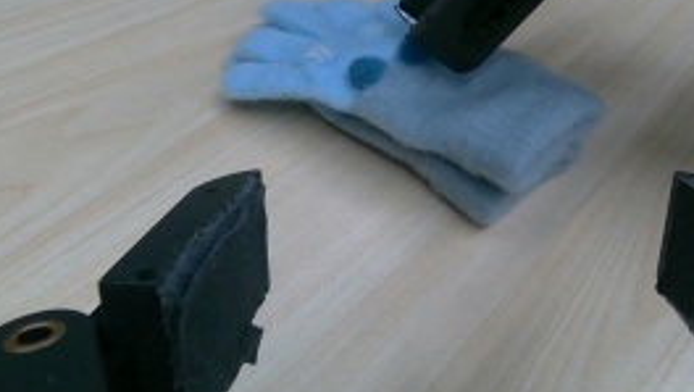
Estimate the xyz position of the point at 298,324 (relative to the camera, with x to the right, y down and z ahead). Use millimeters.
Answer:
(-13, 35, 161)

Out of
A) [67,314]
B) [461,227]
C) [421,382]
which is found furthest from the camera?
[461,227]

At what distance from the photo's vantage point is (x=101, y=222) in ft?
0.588

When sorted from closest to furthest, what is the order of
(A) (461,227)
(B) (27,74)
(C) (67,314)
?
(C) (67,314)
(A) (461,227)
(B) (27,74)

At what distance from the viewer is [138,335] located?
7.0cm

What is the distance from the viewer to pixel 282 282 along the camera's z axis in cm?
16.9

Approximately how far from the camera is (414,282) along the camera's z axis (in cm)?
17.2

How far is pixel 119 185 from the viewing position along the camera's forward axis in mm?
189

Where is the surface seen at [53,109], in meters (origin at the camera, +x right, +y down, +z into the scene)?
(-0.100, -0.030, 0.209)

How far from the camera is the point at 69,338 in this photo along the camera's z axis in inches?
2.67

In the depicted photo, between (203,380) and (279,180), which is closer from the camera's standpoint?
(203,380)

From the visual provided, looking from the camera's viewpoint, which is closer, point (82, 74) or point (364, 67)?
point (364, 67)

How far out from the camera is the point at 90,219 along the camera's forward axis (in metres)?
0.180

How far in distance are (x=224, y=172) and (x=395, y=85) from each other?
64 mm

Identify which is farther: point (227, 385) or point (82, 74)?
point (82, 74)

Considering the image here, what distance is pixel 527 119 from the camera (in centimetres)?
18.1

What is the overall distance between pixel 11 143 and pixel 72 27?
65mm

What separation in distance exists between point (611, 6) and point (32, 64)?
0.269 meters

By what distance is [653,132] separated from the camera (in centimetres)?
22.3

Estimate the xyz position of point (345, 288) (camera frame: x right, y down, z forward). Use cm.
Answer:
(0.0, 2.7, 16.9)

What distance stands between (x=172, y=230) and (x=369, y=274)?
99mm

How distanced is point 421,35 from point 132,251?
0.403 feet

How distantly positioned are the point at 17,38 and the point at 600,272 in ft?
0.759
